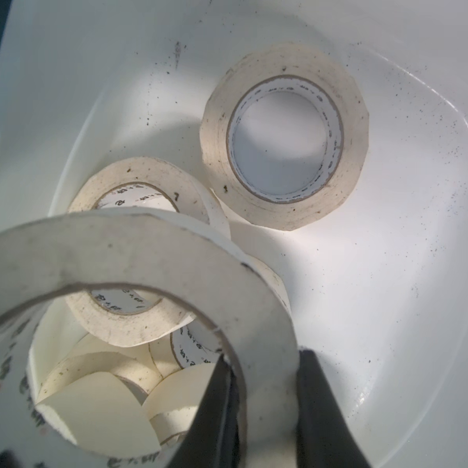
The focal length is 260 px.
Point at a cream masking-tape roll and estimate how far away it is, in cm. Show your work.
Location: (294, 69)
Opposite edges: (216, 87), (354, 186)
Span in the image = √((354 - 216)² + (186 - 87)²) = 170 px
Actual span ≈ 11.4 cm
Depth = focal length × actual span / span in the image = 260 × 11.4 / 170 = 17.4 cm
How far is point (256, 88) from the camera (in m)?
0.178
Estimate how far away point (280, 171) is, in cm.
21.8
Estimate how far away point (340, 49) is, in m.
0.202
